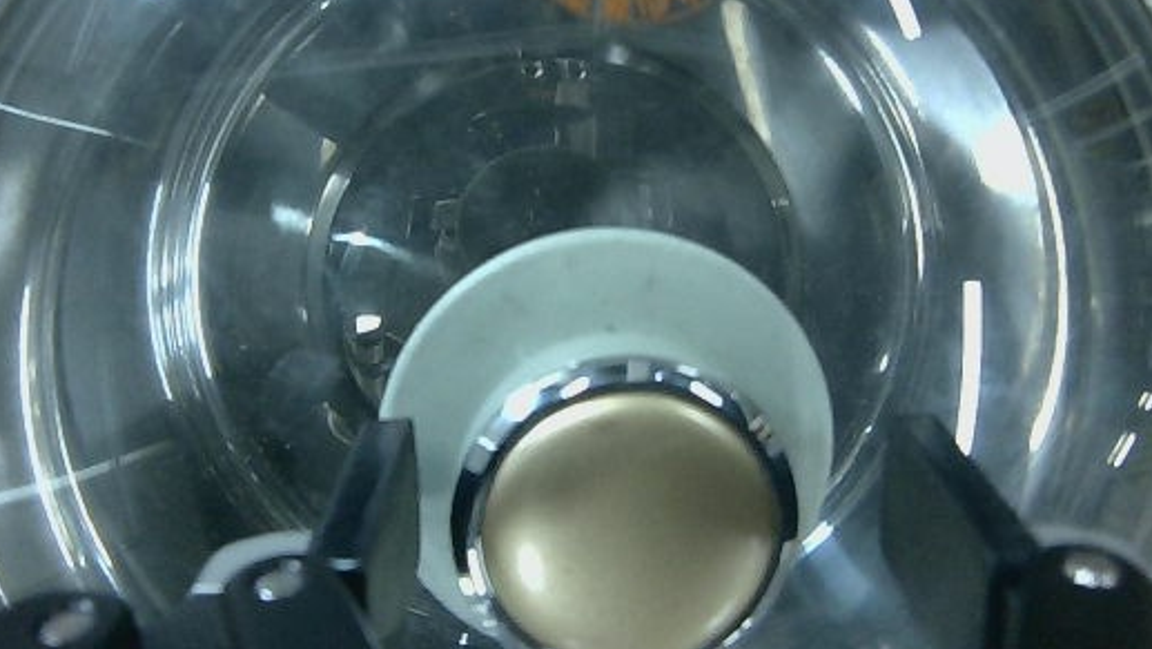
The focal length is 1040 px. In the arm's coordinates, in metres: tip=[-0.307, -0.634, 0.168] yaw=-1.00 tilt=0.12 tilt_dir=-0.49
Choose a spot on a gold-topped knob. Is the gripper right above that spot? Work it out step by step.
Gold-topped knob: pixel (625, 520)
Spot straight below the gripper: (650, 470)
Gap right in the picture ≈ -0.007 m
Gap up in the picture ≈ 0.006 m (measured in the arm's xy plane; from this camera angle, the point appears below the landing spot)
Picture right, in the arm's axes = (cos(yaw), sin(yaw)) = (cos(-1.00), sin(-1.00)) = (0.540, -0.841)
Picture up, in the arm's axes = (-sin(yaw), cos(yaw)) = (0.841, 0.540)
Move = gap right × picture right + gap up × picture up = -0.007 × (0.540, -0.841) + 0.006 × (0.841, 0.540) = (0.001, 0.009) m
Goal = tip + move = (-0.307, -0.634) + (0.001, 0.009) = (-0.306, -0.625) m
Distance to move = √(0.001² + 0.009²) = 0.009 m
Lined up (within 0.02 m)? 0.009 < 0.02, so yes
